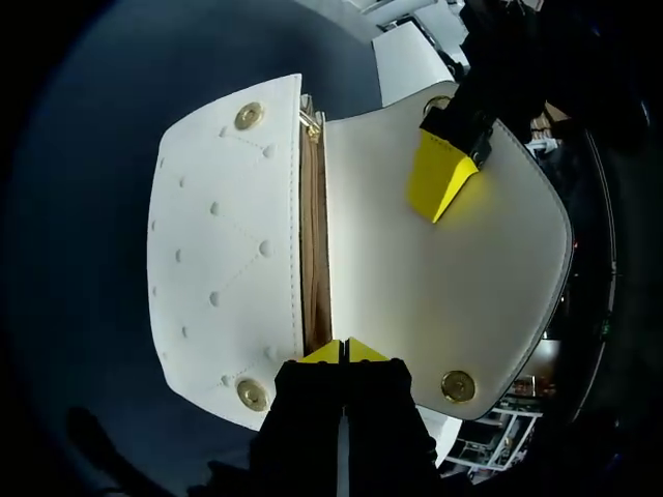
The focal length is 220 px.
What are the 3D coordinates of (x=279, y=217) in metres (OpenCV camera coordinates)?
(-0.029, -0.018, 0.094)

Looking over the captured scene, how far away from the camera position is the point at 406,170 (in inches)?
4.36

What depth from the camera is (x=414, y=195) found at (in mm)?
107

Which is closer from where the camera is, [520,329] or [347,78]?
[520,329]

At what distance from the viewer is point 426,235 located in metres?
0.109

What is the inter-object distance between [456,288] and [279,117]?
0.124 m

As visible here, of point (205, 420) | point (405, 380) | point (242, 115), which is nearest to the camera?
point (405, 380)

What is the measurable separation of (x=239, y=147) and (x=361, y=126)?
7.8 centimetres

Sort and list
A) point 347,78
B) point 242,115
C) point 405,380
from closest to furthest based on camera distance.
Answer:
point 405,380
point 242,115
point 347,78

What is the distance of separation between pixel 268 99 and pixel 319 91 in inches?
9.90

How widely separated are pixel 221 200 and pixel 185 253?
0.131 feet

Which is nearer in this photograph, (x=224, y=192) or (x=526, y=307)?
(x=526, y=307)

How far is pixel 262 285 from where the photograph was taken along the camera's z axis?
0.306ft

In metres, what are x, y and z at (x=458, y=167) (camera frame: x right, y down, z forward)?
(0.049, -0.038, 0.078)

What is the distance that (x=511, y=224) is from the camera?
0.251ft

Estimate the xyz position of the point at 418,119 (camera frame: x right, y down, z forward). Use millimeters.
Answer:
(42, -77, 101)

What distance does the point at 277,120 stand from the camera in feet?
0.302

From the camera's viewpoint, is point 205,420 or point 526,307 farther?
point 205,420

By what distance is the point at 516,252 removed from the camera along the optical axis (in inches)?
2.96

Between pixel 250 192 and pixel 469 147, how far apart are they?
0.099m

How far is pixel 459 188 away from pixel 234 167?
0.372 ft

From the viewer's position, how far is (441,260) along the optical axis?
0.104 metres

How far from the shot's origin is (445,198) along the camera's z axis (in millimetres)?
93
